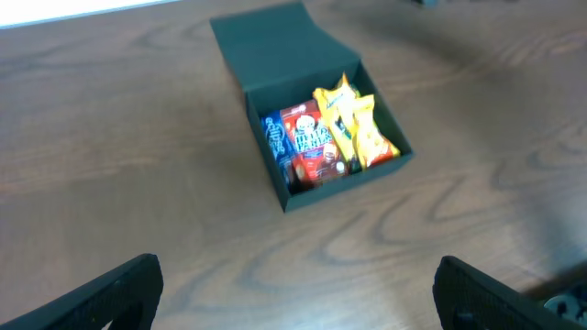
[request] If I drag the blue Cadbury Dairy Milk bar straight away from the yellow packet at (376, 150), which way does it move in the image, right or left?
[reply] Left.
[request] If the camera photo were rotated 360 degrees, which side of the yellow packet at (376, 150) would the blue Cadbury Dairy Milk bar appear on: left or right?
[reply] Left.
